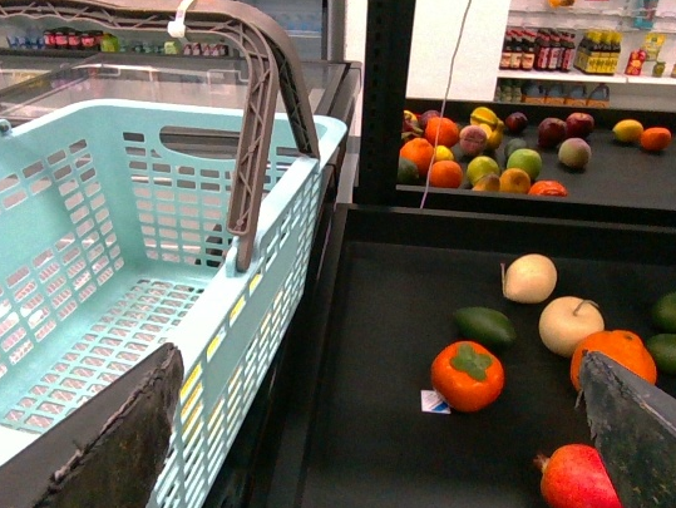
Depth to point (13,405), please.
Estimated at 0.396 m.
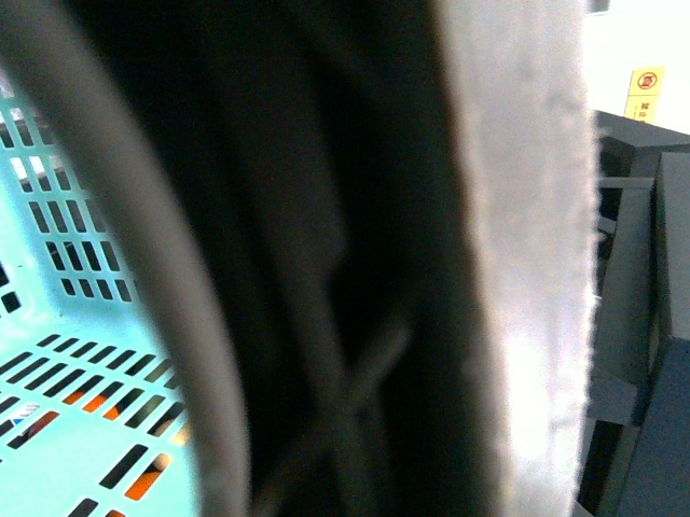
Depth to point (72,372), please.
Estimated at 0.253 m.
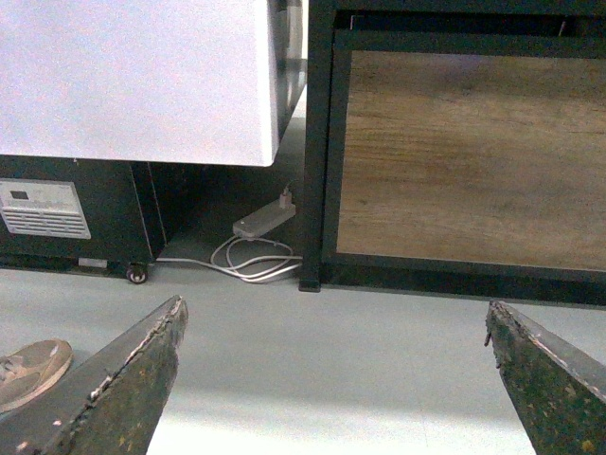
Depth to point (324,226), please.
Estimated at 0.801 m.
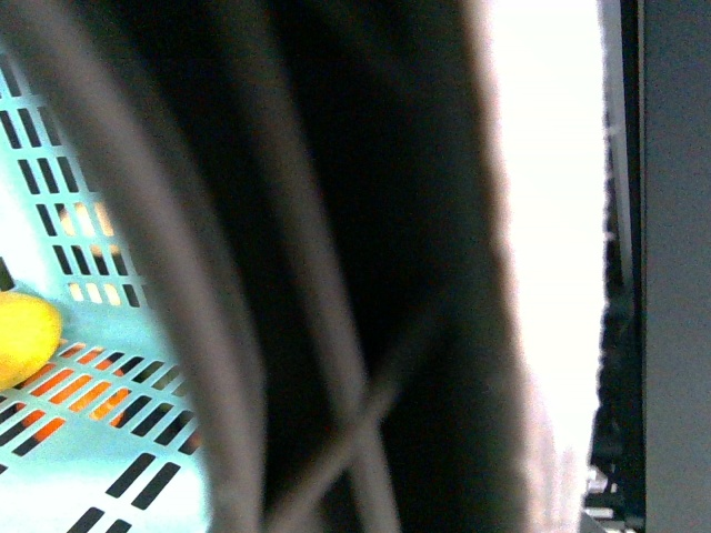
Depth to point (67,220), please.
Estimated at 0.262 m.
